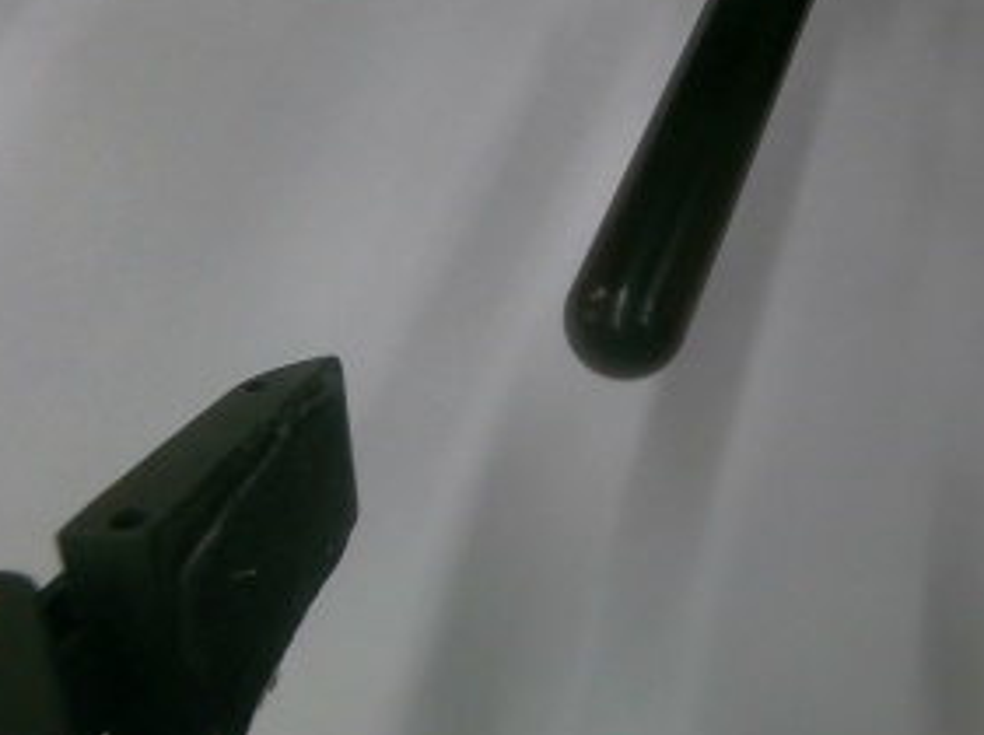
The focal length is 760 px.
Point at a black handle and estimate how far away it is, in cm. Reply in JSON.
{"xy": [646, 274], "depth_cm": 9.3}
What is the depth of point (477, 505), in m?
0.15
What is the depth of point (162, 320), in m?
0.16
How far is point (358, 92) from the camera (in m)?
0.18
